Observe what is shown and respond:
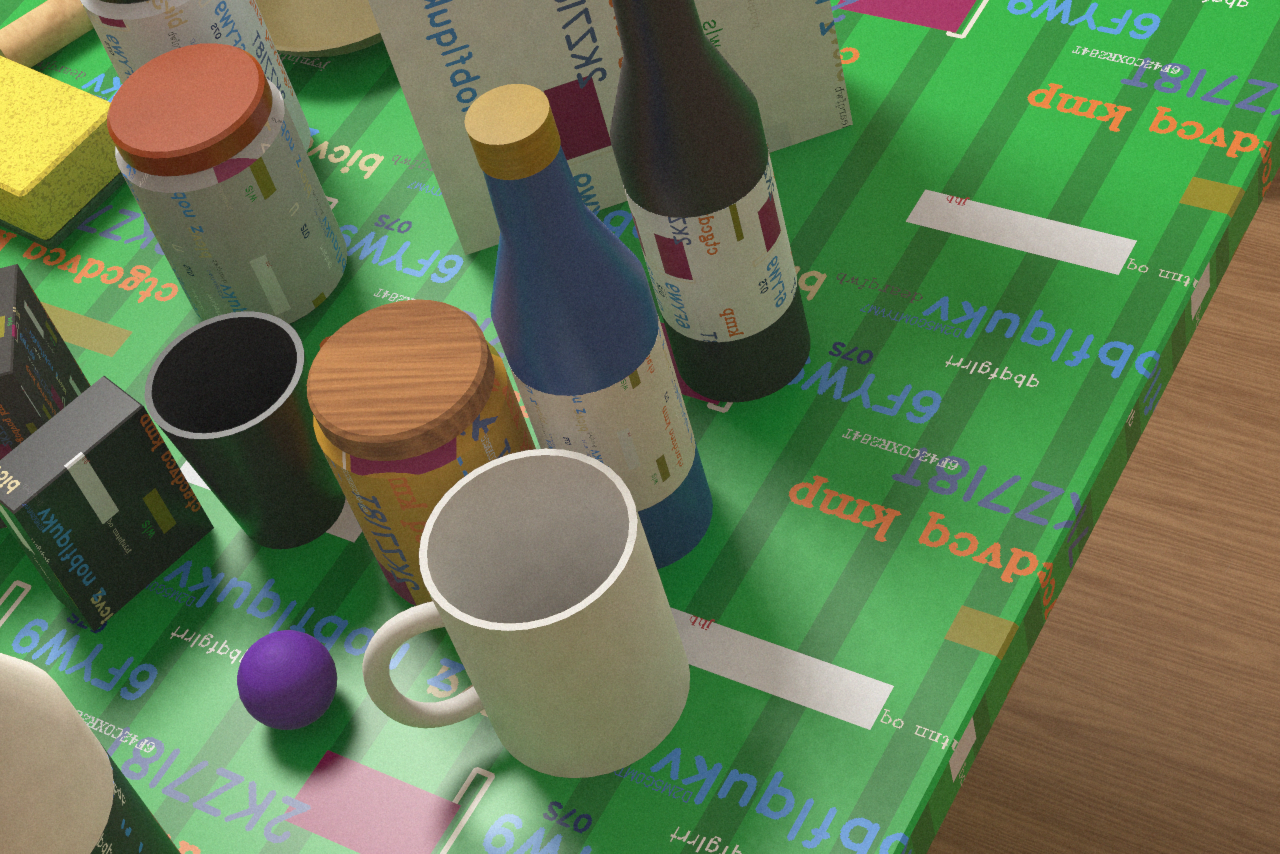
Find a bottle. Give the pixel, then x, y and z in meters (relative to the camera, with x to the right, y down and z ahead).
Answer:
(584, 324), at (-0.020, -0.037, 0.835)

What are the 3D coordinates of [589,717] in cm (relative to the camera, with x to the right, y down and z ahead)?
(-1.9, 10.8, 85.7)

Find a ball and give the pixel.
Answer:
(287, 680)

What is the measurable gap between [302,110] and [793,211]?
0.264m

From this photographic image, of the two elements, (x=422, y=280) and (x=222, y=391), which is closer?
(x=222, y=391)

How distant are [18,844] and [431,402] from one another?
0.242 meters

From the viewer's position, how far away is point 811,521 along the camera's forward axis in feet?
3.096

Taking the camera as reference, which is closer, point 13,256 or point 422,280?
point 422,280

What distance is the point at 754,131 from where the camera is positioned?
895 millimetres

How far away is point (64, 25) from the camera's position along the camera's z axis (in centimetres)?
123.3

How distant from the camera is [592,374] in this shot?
85.0cm

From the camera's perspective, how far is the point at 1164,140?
3.407 feet

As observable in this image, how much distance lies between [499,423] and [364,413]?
53 mm

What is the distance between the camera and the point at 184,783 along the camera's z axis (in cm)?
92.5

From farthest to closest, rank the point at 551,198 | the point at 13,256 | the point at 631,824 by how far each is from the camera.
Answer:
the point at 13,256 > the point at 631,824 > the point at 551,198

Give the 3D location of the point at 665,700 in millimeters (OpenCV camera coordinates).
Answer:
(10, 105, 881)

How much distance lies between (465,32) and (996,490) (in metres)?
0.299

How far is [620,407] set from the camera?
2.847ft

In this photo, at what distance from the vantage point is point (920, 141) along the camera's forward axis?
1.070 metres
